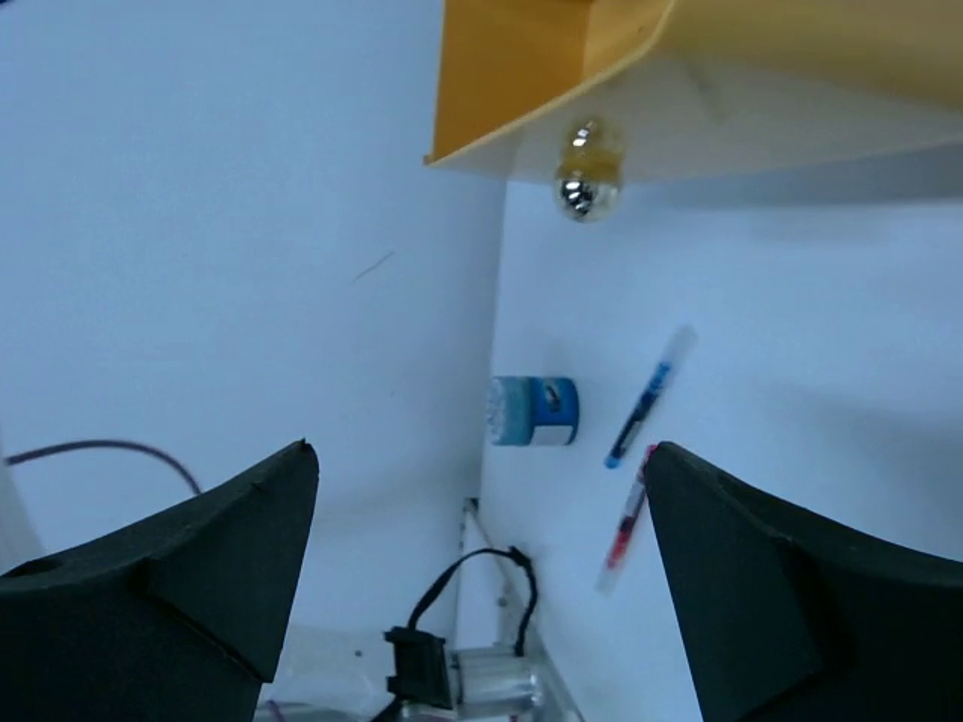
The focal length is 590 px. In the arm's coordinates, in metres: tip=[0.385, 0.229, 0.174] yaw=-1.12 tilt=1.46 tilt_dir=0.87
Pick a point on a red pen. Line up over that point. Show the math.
Red pen: pixel (617, 545)
Spot straight below the gripper: right of the image
Offset right in the image ≈ -0.287 m
Offset up in the image ≈ -0.024 m
Image right, in the arm's axes = (cos(yaw), sin(yaw)) = (cos(-1.12), sin(-1.12)) = (0.436, -0.900)
Image up, in the arm's axes = (-sin(yaw), cos(yaw)) = (0.900, 0.436)
Move = offset right * image right + offset up * image up = -0.287 * (0.436, -0.900) + (-0.024) * (0.900, 0.436) = (-0.147, 0.248) m
Goal = tip + move = (0.385, 0.229) + (-0.147, 0.248) = (0.238, 0.477) m
Distance to move = sqrt((-0.147)^2 + 0.248^2) = 0.288 m
Lined up to begin with (within 0.02 m)? 0.288 >= 0.02, so no
